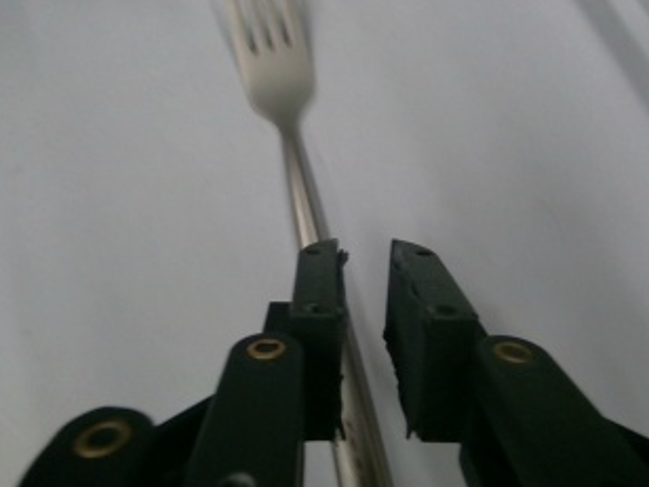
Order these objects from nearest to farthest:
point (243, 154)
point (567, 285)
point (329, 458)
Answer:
point (329, 458)
point (567, 285)
point (243, 154)

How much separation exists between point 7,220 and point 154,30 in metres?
0.09

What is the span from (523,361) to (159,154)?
130mm

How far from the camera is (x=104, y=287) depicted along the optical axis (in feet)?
0.47

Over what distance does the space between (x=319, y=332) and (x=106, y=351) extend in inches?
3.70

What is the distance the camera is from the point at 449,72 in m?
0.15

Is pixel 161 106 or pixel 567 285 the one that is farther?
pixel 161 106

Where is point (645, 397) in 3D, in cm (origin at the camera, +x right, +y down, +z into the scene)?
(8.3, 4.0, 11.9)

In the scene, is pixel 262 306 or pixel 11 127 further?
pixel 11 127

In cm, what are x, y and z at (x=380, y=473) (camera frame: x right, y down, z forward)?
(1.4, 5.7, 11.3)

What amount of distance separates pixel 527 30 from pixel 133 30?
13.8cm

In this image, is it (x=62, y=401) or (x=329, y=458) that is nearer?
(x=329, y=458)

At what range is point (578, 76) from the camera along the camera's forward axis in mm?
143

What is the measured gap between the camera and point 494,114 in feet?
0.47

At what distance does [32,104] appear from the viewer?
0.16m

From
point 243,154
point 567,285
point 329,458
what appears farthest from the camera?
point 243,154

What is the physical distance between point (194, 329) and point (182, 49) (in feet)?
0.33

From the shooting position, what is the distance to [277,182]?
0.14m

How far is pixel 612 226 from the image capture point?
0.428 feet

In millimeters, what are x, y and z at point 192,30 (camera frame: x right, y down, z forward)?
(-47, -77, 164)

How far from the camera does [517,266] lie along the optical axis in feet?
0.43

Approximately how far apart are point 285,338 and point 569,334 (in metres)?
0.09

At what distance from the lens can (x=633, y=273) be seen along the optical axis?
4.98 inches
